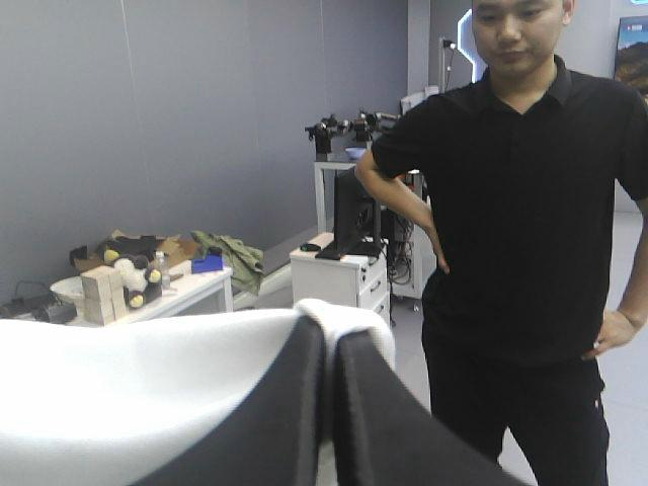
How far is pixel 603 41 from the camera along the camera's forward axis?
4.275 meters

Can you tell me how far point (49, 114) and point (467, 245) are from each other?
78.70 inches

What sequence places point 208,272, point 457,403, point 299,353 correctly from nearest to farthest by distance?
point 299,353 < point 457,403 < point 208,272

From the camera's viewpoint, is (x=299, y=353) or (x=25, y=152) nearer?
(x=299, y=353)

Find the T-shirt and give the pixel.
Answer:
(153, 385)

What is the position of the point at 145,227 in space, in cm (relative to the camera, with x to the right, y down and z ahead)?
(-97.3, 4.3, 274.6)

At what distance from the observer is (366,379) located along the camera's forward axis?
88 millimetres

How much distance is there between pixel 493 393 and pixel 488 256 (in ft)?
1.093

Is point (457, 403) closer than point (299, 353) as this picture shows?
No

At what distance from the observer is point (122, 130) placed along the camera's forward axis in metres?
2.568

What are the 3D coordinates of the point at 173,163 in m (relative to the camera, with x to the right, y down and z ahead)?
(-0.858, -0.321, 2.877)

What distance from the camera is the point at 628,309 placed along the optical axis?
3.494ft

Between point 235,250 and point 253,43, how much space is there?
1.438 m

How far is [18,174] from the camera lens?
2162 mm

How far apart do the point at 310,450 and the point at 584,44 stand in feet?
16.672

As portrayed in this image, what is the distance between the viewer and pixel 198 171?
3045mm

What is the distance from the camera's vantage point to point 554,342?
103.7 cm

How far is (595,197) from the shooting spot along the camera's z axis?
944 mm
